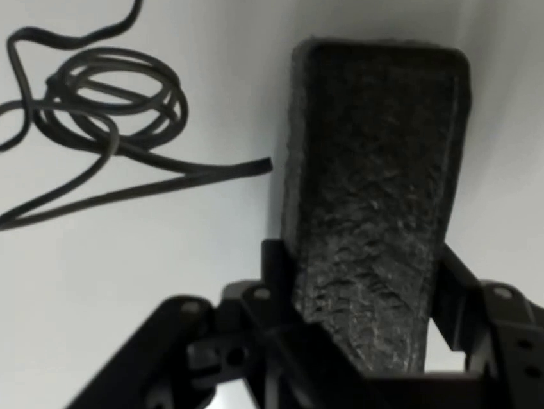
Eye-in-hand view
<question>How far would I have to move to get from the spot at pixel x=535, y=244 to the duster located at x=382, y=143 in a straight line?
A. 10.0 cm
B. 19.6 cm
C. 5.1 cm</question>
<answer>A</answer>
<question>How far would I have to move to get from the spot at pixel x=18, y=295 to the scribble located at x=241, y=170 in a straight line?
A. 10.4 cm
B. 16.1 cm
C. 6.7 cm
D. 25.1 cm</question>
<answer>A</answer>
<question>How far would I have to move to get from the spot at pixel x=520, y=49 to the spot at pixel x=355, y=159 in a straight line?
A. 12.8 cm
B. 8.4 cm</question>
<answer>B</answer>
